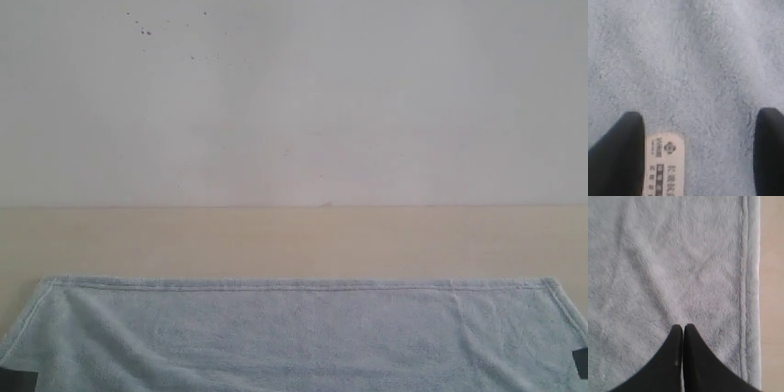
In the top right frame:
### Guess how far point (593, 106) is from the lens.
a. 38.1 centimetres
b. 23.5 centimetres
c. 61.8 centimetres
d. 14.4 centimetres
b

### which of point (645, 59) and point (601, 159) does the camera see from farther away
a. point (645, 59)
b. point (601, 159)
a

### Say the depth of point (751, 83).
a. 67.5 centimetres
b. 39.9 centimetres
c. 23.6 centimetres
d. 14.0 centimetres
c

